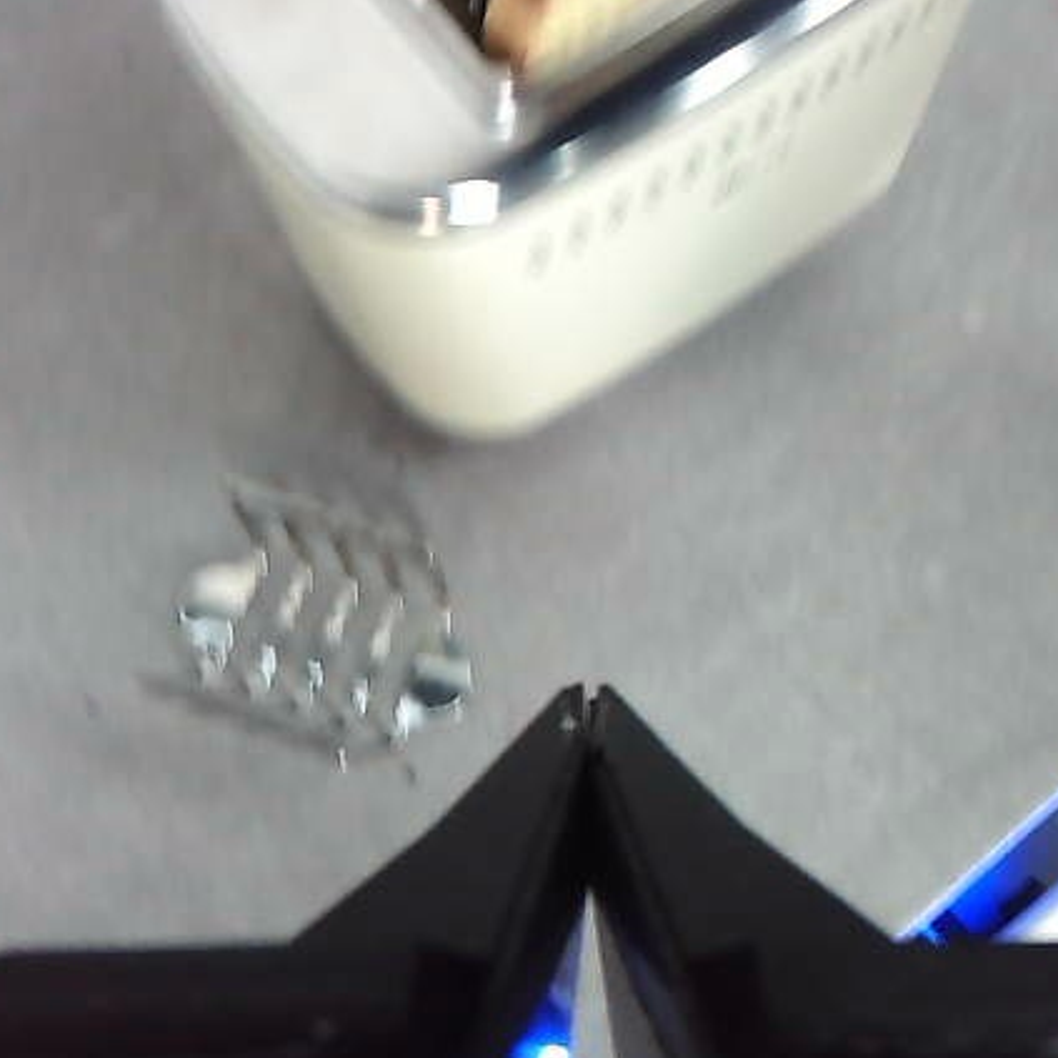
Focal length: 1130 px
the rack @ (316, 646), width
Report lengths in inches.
Around 4.6 inches across.
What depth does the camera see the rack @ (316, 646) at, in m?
0.439 metres.
